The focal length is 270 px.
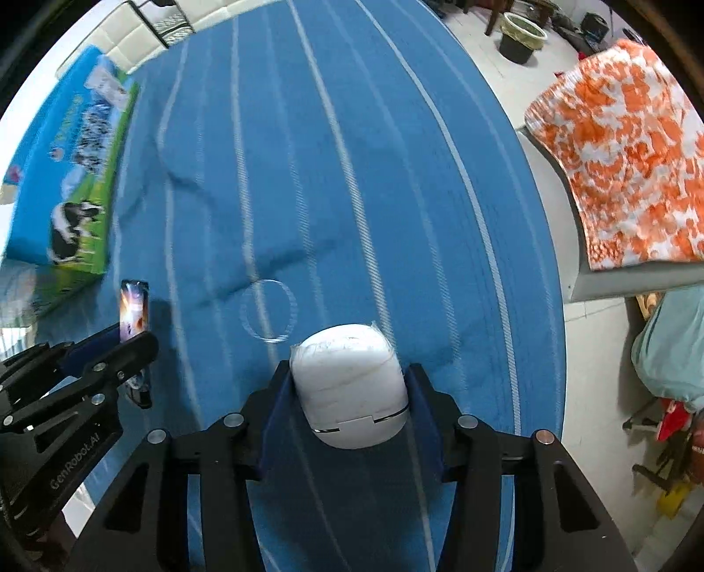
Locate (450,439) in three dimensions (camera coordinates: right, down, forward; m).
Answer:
(0.031, 0.043, 0.071)

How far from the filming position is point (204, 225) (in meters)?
0.158

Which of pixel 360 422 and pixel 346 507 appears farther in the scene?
pixel 346 507

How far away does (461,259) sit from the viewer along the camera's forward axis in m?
0.149

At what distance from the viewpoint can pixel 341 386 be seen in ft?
0.340

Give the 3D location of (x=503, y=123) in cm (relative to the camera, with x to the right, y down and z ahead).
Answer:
(11.7, -13.5, 14.7)

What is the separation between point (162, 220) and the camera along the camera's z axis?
0.160 m

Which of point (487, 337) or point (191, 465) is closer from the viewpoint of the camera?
point (191, 465)

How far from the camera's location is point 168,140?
0.163 meters

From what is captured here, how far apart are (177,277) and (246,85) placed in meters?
0.168

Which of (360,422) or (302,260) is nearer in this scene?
(360,422)

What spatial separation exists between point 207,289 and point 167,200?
0.084 meters

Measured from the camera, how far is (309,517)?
14.2cm

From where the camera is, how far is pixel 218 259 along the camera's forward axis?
156 mm

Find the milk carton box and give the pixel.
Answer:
(66,176)

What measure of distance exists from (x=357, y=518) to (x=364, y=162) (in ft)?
0.783

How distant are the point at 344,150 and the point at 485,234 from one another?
4.07 inches

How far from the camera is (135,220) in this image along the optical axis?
162 mm
